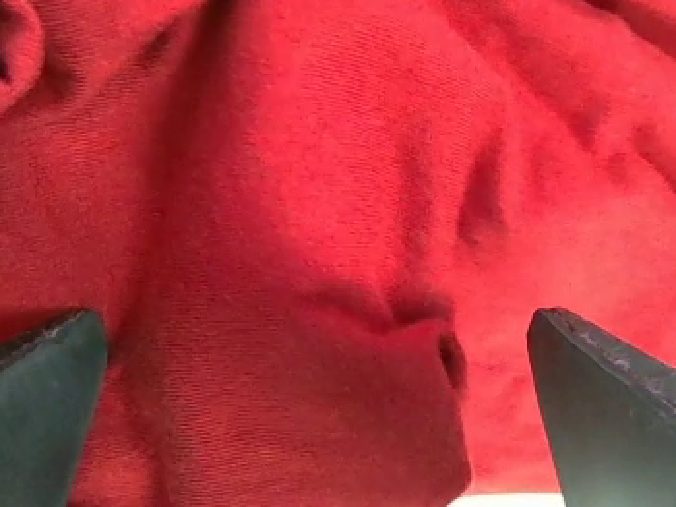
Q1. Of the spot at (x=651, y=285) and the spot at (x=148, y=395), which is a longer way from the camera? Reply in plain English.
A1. The spot at (x=651, y=285) sits farther back.

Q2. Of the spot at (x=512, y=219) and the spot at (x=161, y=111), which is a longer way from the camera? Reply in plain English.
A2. The spot at (x=512, y=219) sits farther back.

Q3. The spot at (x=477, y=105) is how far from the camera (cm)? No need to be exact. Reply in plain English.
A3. The depth is 14 cm.

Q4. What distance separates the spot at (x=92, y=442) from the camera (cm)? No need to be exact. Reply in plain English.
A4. Somewhere near 13 cm.

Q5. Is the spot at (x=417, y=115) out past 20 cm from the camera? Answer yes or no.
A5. No.

